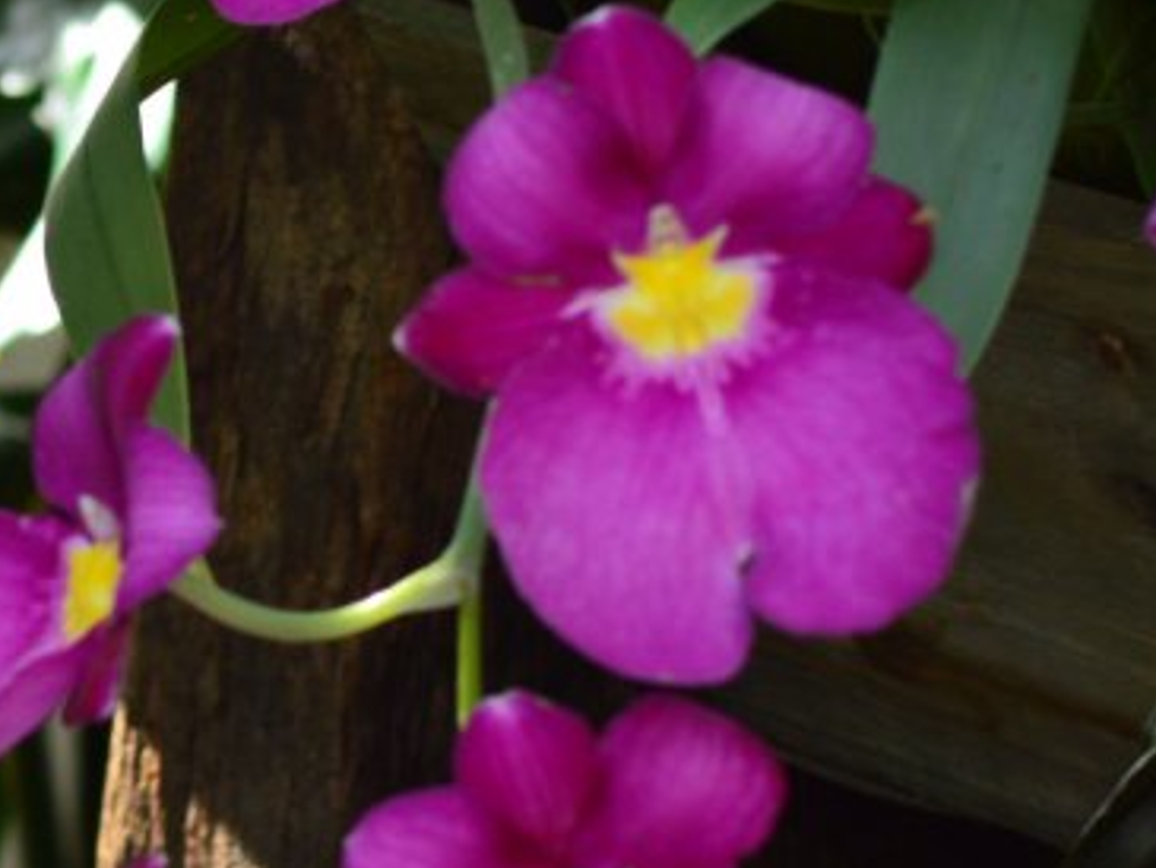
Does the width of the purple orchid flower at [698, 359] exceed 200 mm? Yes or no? no
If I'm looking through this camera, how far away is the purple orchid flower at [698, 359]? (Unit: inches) 26.2
